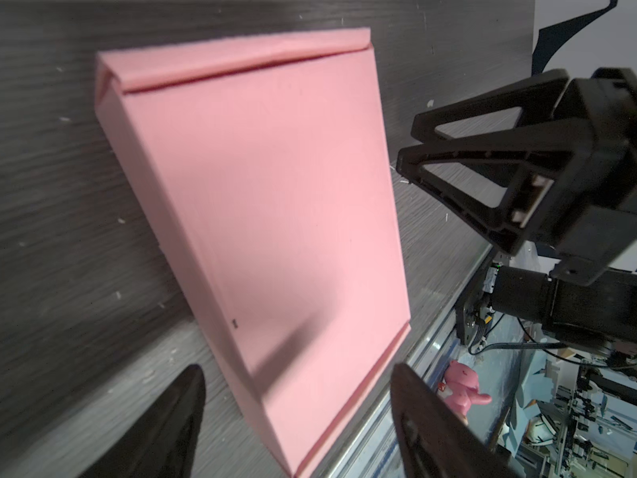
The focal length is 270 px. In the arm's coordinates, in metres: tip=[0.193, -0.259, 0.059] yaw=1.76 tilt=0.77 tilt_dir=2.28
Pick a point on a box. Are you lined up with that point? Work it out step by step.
Box: pixel (254, 206)
Going straight down, the gripper lands at: (281, 373)
Error right in the picture ~ -0.010 m
Error up in the picture ~ 0.058 m
Picture right, in the arm's axes = (cos(yaw), sin(yaw)) = (cos(1.76), sin(1.76)) = (-0.188, 0.982)
Picture up, in the arm's axes = (-sin(yaw), cos(yaw)) = (-0.982, -0.188)
Move = error right * picture right + error up * picture up = -0.010 * (-0.188, 0.982) + 0.058 * (-0.982, -0.188) = (-0.055, -0.021) m
Target = tip + move = (0.193, -0.259) + (-0.055, -0.021) = (0.138, -0.280) m
Distance to move = sqrt((-0.055)**2 + (-0.021)**2) = 0.059 m
Lined up (within 0.02 m)? 0.059 >= 0.02, so no
